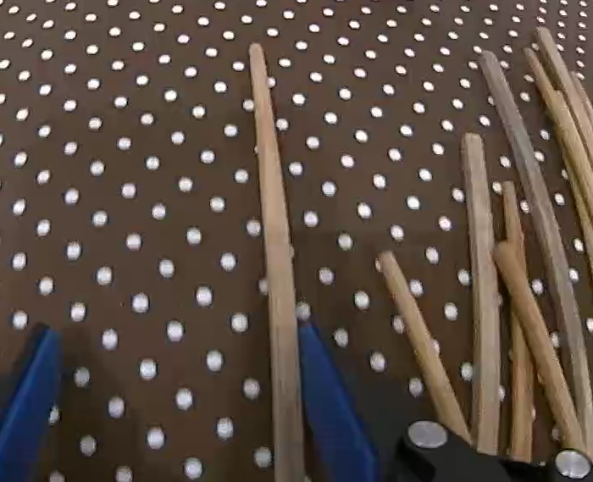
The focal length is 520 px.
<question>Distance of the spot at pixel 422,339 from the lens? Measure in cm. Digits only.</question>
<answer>12.6</answer>
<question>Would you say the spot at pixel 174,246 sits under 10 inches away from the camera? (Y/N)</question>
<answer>Y</answer>
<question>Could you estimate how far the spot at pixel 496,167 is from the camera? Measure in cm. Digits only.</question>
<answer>15.9</answer>
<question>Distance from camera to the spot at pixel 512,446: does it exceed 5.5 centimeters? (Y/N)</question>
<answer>Y</answer>
